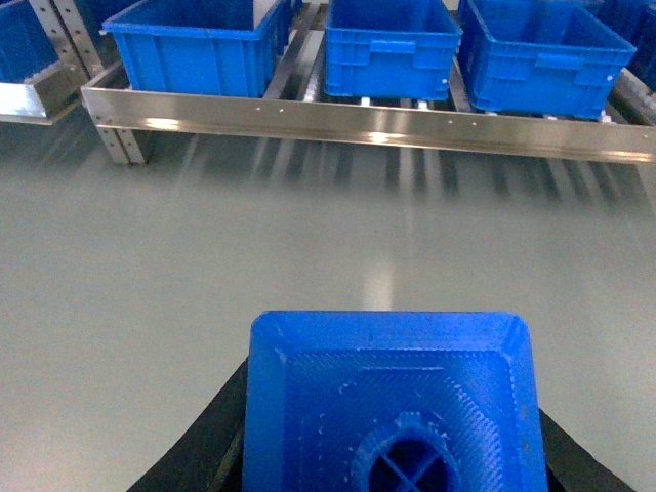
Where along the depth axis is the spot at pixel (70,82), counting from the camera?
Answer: Depth: 1.145 meters.
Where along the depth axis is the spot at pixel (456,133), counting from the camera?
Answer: Depth: 1.032 meters.
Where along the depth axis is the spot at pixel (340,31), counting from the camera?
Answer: Depth: 0.962 meters.
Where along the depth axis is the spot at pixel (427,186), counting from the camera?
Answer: Depth: 1.375 meters.
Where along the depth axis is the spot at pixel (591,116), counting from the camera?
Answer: Depth: 1.041 meters.
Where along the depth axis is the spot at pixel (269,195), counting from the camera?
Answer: Depth: 1.340 meters.
